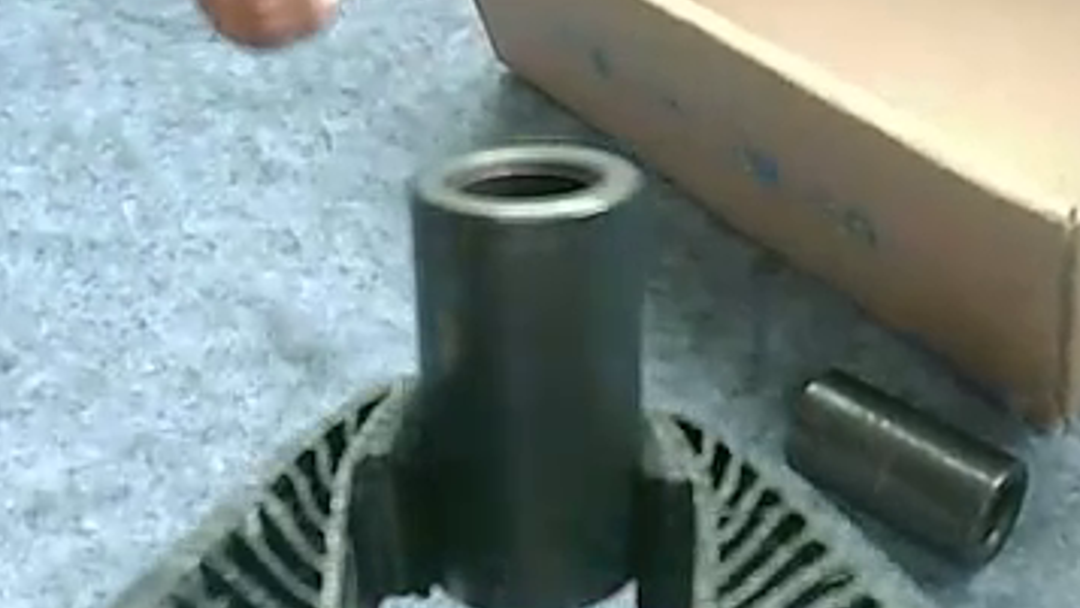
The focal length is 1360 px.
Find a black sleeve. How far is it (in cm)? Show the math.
Pixel: (524, 346)
Edges: (418, 378), (639, 378)
Span in the image = 639 − 418 = 221 px
Actual span ≈ 1.8 cm
Distance from the camera = focal length × actual span ÷ span in the image = 1360 × 1.8 ÷ 221 = 11.1 cm
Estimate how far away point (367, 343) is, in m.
0.27
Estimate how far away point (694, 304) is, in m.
0.26
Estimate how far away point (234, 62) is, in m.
0.34
